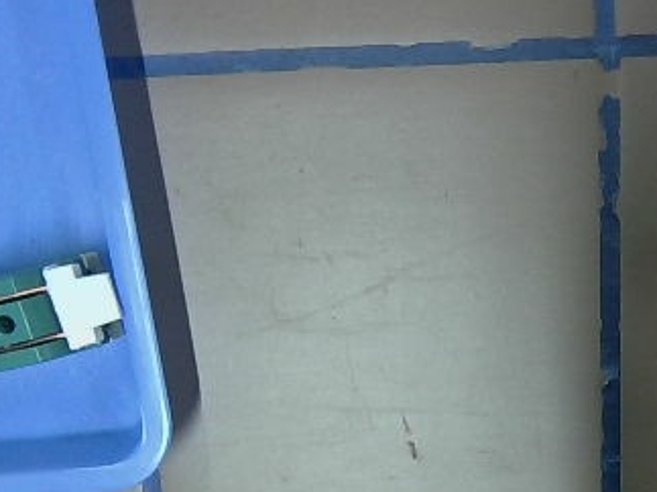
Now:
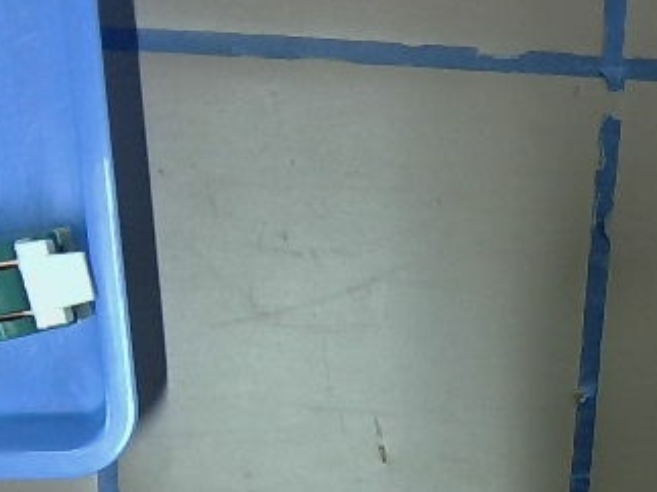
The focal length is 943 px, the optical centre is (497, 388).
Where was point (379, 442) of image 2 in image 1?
[408, 438]
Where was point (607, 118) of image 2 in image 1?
[605, 99]
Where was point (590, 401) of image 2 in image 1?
[614, 383]
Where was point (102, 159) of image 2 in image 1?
[118, 183]
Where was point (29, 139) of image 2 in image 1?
[52, 171]
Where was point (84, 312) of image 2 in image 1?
[115, 330]
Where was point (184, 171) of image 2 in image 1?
[198, 189]
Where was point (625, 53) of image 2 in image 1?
[617, 32]
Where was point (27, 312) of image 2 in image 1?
[59, 334]
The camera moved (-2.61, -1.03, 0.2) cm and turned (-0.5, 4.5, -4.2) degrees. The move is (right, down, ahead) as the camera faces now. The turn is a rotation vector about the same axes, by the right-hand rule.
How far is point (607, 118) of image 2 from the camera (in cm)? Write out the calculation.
Match in image 1: (605, 99)
Lens distortion: small
Without the rotation = (605, 99) rotated by (0.5, -4.5, 4.2) degrees = (552, 98)
Disparity in x = 552 - 607 = -55 px
Pixels from centre = 552 - 497 = 55 px
Depth = (focal length × move right - pixels from centre × move ahead) / disparity = (943 × (-2.61) - 55 × 0.2) / (-55) = (-2461.23 - 11) / (-55) = -2472.23 / (-55) = 44.9 cm
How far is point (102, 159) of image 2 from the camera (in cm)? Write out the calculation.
Match in image 1: (118, 183)
Lens distortion: small
Without the rotation = (118, 183) rotated by (0.5, -4.5, 4.2) degrees = (45, 136)
Disparity in x = 45 - 102 = -57 px
Pixels from centre = 45 - 497 = -452 px
Depth = (focal length × move right - pixels from centre × move ahead) / disparity = (943 × (-2.61) - (-452) × 0.2) / (-57) = (-2461.23 - (-90.4)) / (-57) = -2370.83 / (-57) = 41.6 cm
